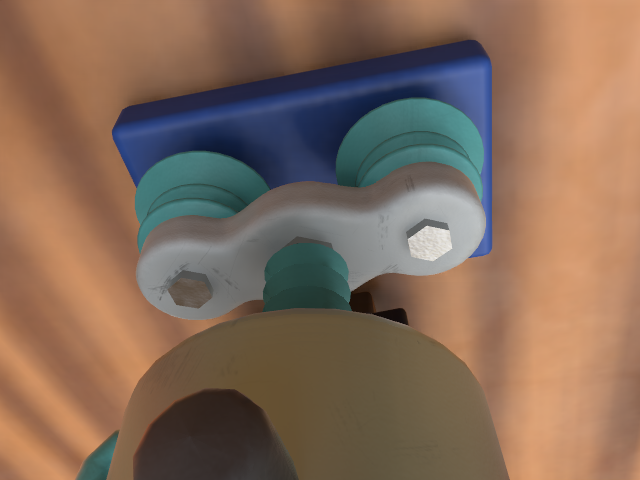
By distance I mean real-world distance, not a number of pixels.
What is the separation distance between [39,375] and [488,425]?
0.19 m

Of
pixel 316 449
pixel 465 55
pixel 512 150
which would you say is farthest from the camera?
pixel 512 150

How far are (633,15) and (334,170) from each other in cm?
7.8

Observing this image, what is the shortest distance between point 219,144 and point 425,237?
0.189 ft

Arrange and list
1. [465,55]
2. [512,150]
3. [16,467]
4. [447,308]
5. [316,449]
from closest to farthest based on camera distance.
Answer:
1. [316,449]
2. [465,55]
3. [512,150]
4. [447,308]
5. [16,467]

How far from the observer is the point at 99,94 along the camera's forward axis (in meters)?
0.14

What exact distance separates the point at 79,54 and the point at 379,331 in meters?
0.11

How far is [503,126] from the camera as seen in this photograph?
0.15 meters

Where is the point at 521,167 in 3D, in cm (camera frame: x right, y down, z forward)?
(5.6, -2.0, 16.2)

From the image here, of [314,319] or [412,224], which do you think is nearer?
[314,319]

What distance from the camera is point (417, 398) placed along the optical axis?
0.205ft

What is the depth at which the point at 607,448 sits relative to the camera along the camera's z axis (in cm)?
25.7

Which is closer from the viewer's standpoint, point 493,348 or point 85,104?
point 85,104

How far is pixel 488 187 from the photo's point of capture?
0.15 meters

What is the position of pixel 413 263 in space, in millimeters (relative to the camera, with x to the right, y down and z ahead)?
(18, 5, 115)

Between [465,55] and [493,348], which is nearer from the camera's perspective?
[465,55]

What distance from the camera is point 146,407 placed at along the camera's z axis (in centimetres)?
6.7

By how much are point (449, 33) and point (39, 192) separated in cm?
11.7

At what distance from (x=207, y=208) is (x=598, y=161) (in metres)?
0.11

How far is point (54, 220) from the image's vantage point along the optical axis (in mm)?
169

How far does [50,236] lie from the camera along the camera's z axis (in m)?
0.17

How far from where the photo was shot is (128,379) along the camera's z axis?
0.22 metres

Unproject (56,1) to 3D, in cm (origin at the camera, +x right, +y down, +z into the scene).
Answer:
(-5.9, -5.3, 13.0)
